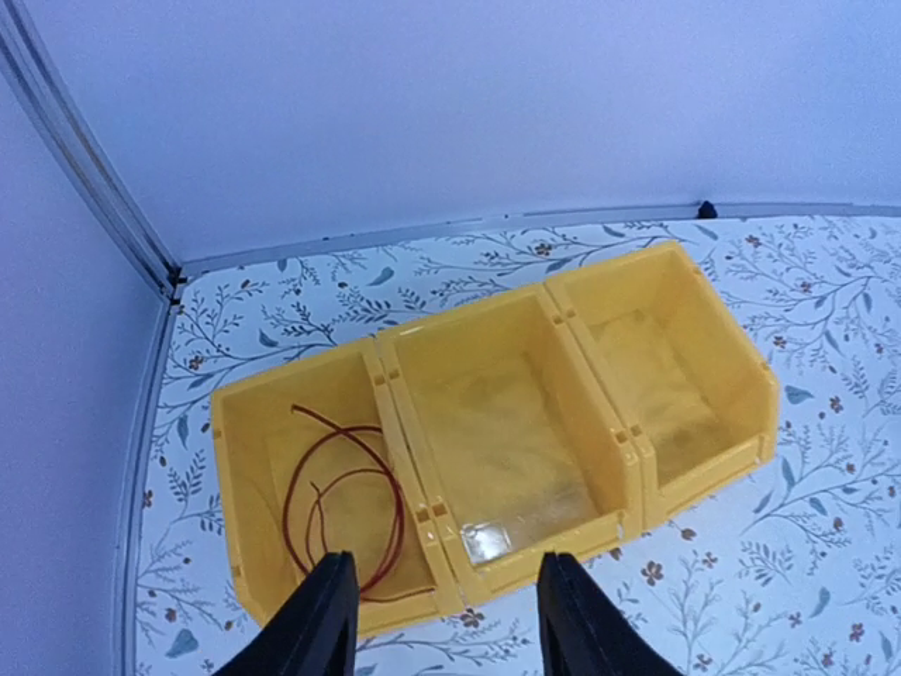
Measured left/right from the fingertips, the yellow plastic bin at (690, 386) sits 19.6 cm right.
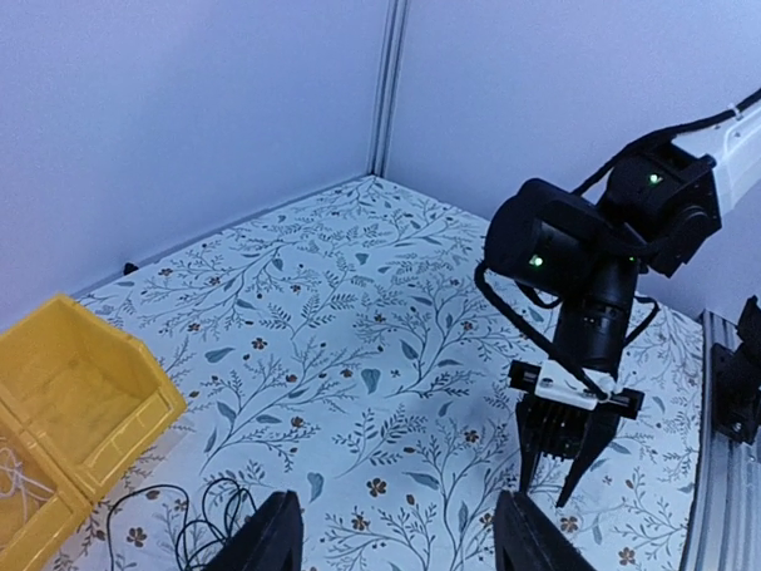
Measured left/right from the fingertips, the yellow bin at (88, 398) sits 29.8 cm left.
